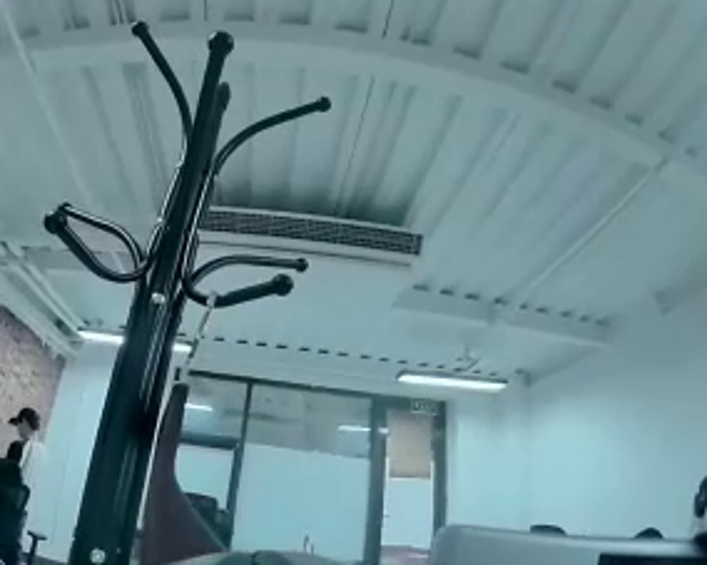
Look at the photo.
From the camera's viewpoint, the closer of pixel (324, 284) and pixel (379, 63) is pixel (379, 63).
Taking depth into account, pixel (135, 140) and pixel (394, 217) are 254 centimeters apart.
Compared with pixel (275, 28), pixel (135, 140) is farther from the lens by 65 centimeters.
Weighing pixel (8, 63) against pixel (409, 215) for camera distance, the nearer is pixel (8, 63).
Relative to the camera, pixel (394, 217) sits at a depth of 395 centimeters.
